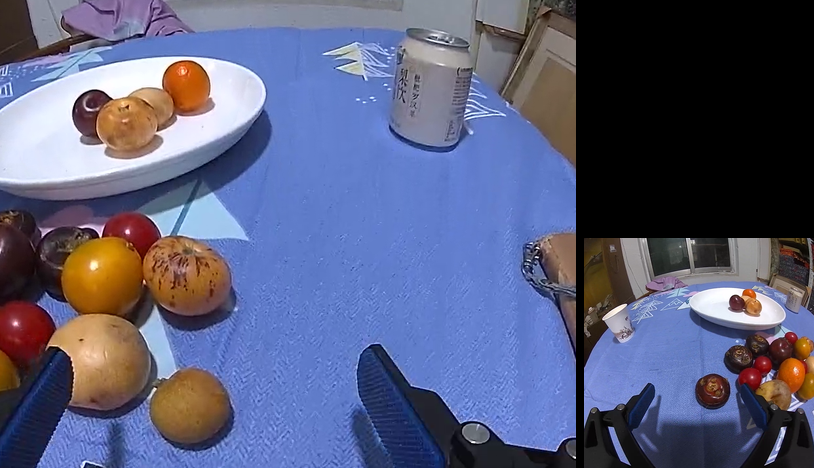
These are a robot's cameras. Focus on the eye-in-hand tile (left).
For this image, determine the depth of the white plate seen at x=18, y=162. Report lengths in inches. That's 11.0 inches.
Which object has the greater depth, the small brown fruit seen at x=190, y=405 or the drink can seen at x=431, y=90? That would be the drink can.
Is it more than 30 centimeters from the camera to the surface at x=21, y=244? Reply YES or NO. NO
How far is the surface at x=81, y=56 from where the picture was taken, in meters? Estimated at 0.531 meters.
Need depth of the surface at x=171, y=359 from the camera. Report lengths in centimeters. Looks like 16.5 centimeters.
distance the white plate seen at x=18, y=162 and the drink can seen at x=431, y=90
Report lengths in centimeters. Straight line: 34.0 centimeters.
